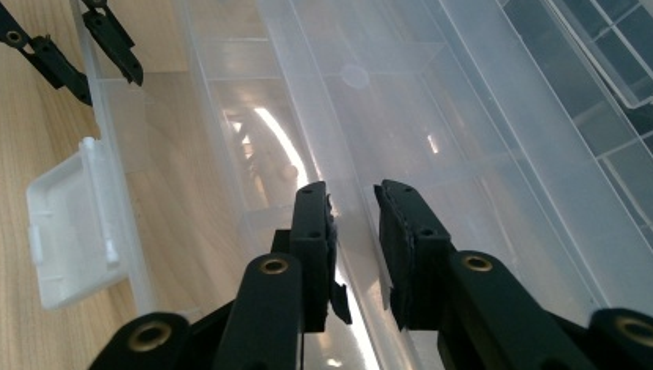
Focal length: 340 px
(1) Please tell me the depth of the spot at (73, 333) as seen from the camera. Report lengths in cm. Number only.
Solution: 20.2
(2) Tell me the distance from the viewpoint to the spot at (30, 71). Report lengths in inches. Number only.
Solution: 10.1
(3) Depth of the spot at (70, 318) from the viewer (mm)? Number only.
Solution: 204
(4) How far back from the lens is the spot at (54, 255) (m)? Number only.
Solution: 0.167
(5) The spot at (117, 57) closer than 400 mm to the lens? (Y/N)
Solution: Y
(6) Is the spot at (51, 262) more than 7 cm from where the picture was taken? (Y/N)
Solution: Y
